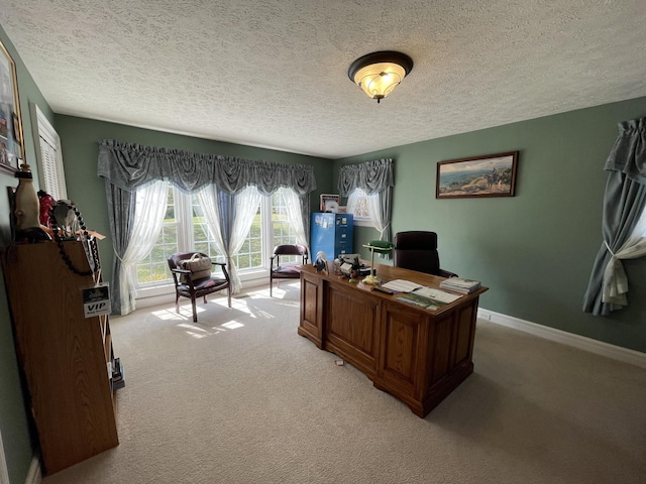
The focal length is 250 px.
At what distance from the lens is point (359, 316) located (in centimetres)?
214

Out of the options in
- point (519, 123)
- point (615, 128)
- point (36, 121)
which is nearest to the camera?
point (36, 121)

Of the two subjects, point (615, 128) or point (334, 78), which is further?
point (615, 128)

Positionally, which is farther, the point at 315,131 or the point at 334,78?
the point at 315,131

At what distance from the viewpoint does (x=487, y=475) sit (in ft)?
4.50

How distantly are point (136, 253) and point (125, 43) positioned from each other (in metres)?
2.54

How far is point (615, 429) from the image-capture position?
167cm

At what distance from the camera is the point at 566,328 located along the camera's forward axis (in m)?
2.70

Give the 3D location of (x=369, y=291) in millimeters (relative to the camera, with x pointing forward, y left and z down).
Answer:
(1965, -364, 387)

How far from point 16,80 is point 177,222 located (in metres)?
2.24

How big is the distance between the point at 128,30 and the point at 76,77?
99 cm

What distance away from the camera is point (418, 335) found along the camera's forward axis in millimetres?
1704

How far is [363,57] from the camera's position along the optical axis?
65.1 inches

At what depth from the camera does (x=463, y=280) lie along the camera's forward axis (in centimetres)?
212

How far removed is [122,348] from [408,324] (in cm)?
273

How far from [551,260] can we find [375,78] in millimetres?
2694

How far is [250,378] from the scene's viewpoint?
2.12 metres

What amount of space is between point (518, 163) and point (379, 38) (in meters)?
2.38

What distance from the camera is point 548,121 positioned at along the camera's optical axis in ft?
8.76

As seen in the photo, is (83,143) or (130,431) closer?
(130,431)

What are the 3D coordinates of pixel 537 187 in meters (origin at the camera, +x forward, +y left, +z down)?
(2.78, -2.36, -0.60)

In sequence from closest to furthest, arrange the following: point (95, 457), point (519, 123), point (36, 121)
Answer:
1. point (95, 457)
2. point (36, 121)
3. point (519, 123)

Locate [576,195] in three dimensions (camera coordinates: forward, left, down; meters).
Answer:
(2.56, -2.57, -0.47)
